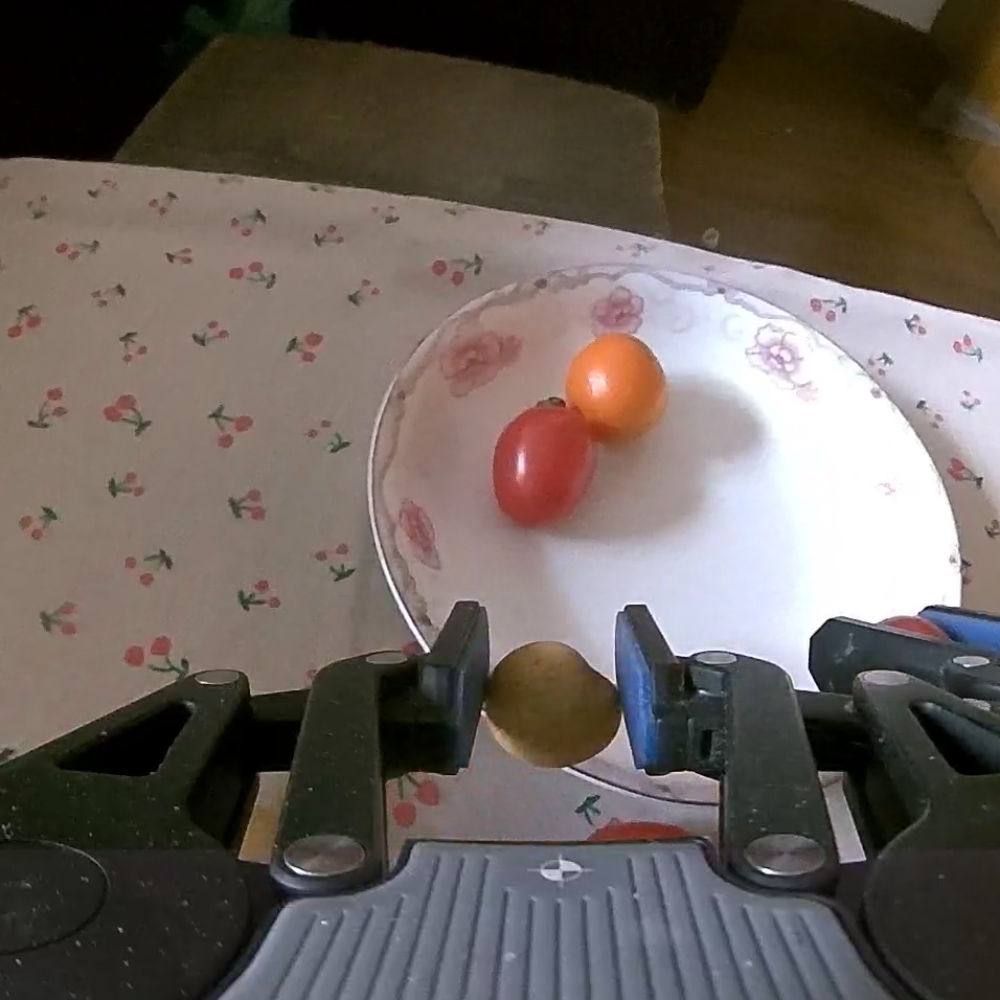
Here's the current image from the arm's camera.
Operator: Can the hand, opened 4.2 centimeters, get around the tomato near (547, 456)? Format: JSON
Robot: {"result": true}
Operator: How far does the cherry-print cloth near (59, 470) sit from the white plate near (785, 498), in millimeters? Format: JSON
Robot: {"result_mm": 246}
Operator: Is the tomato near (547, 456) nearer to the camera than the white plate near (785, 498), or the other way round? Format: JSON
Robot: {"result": "tomato"}
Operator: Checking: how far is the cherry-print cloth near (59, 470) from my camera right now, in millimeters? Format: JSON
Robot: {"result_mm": 216}
